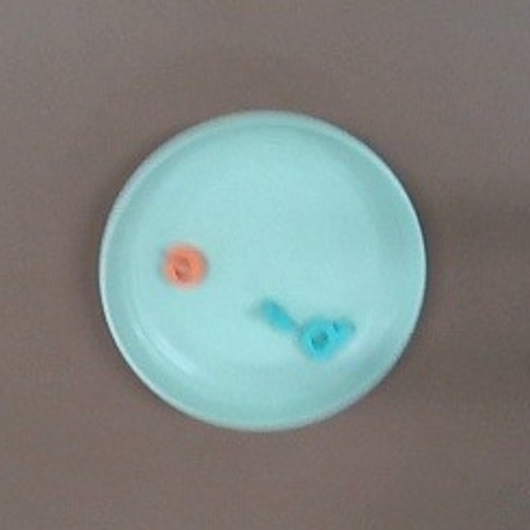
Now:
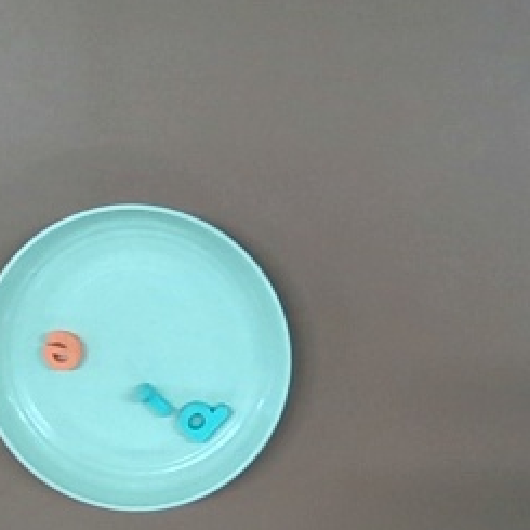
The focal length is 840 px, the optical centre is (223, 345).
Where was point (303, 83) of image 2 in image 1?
out of view
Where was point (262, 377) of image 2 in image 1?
[391, 294]
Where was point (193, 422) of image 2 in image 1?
[316, 340]
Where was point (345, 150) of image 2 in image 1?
[495, 53]
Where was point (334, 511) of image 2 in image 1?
[451, 426]
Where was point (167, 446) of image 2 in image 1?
[289, 364]
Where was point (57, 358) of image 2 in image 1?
[179, 274]
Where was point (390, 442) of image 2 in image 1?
[514, 359]
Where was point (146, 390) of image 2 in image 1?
[269, 307]
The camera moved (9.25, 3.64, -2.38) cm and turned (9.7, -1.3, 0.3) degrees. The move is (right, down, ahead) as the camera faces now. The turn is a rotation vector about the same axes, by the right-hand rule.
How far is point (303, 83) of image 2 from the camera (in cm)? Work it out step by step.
Same point in image 1: out of view, so can't triangulate
Depth by eye ≈ 52.1 cm
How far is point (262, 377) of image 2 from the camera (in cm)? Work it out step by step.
Same point in image 1: (391, 294)
Lens distortion: small
Without the rotation = (391, 294) rotated by (-9.7, 1.3, -0.3) degrees = (412, 436)
Parallax in x = 412 - 262 = 150 px
Pixels from centre = 412 - 223 = 189 px
Depth = (focal length · move right - pixels from centre · move ahead) / parallax = (840 · 9.25 - 189 · (-2.38)) / 150 = (7770 - (-449.82)) / 150 = 8219.82 / 150 = 54.8 cm
